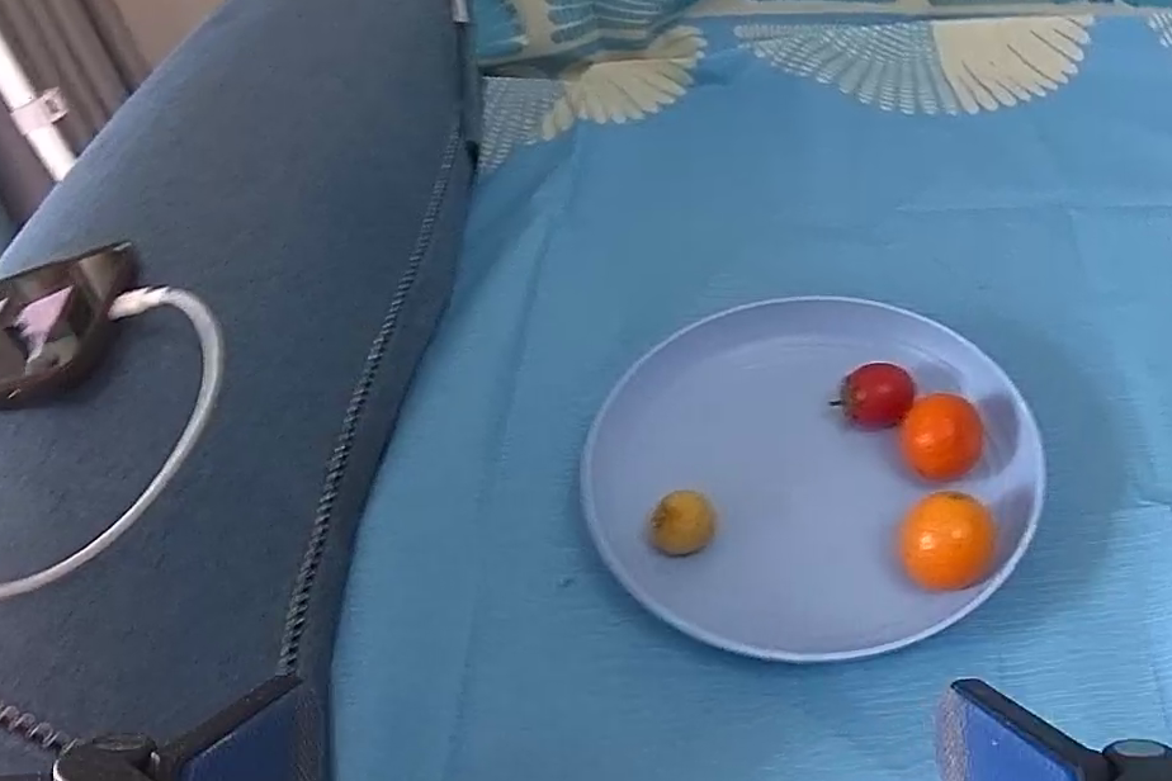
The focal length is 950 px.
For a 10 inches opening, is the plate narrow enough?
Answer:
yes
